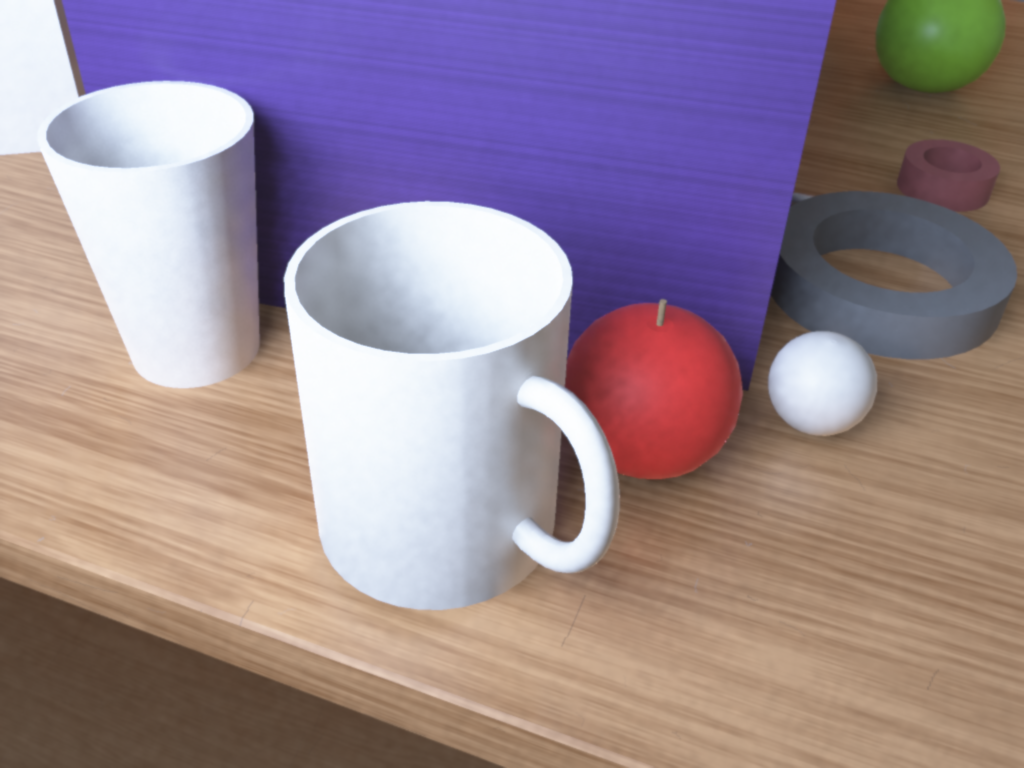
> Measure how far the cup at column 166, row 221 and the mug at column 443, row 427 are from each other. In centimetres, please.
around 15.4 cm
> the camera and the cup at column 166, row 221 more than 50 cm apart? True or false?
false
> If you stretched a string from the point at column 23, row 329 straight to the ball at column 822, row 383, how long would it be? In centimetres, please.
around 35.4 cm
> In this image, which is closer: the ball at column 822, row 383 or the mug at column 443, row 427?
the mug
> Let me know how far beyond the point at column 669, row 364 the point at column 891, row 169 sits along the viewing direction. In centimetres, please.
around 24.9 cm
